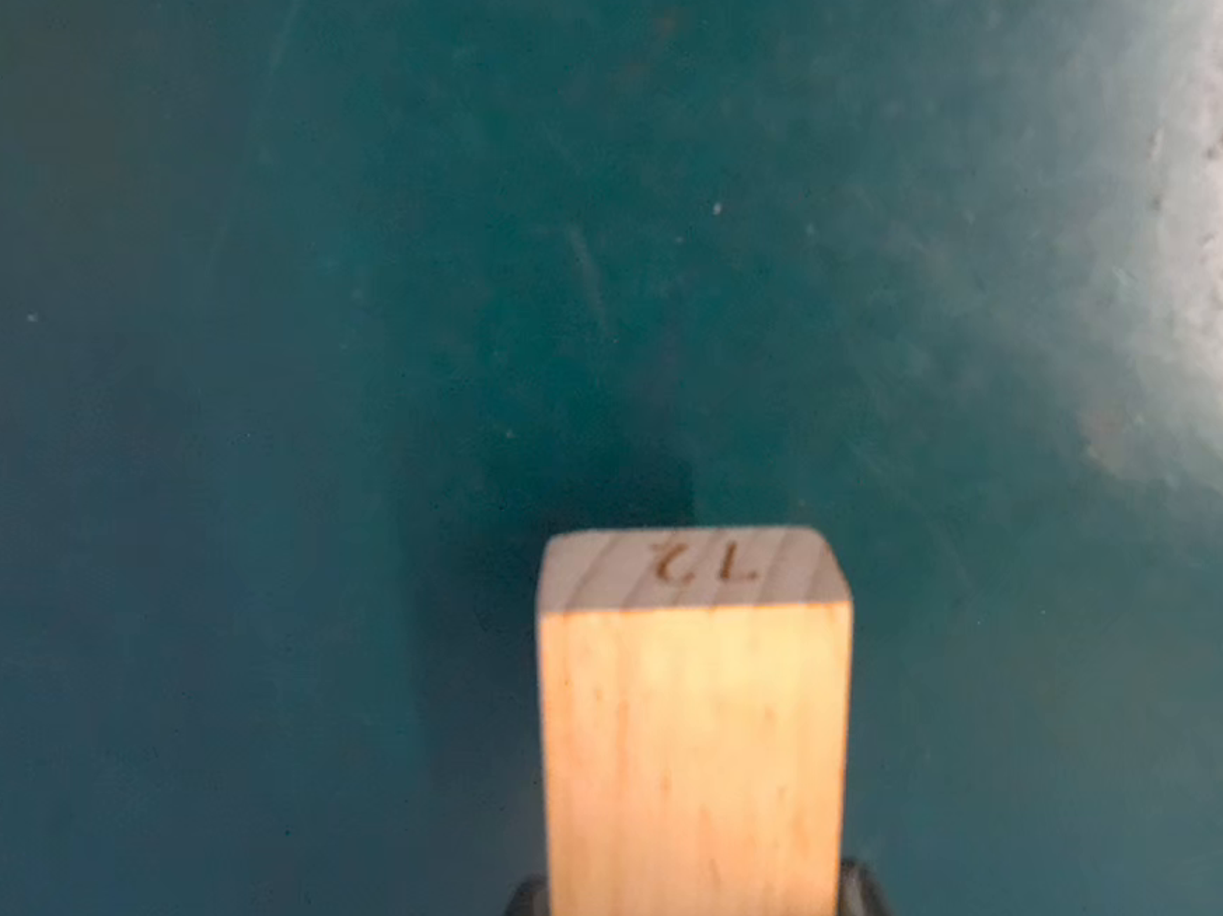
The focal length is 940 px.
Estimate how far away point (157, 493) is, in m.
0.109
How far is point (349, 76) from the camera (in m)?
0.096
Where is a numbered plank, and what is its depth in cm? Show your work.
Location: (692, 628)
Edge pixels: (548, 827), (841, 827)
Size in pixels = 841 − 548 = 293 px
Physical size ≈ 2.4 cm
Distance from the camera = focal length × physical size / size in pixels = 940 × 2.4 / 293 = 7.7 cm
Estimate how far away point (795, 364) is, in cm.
10.1
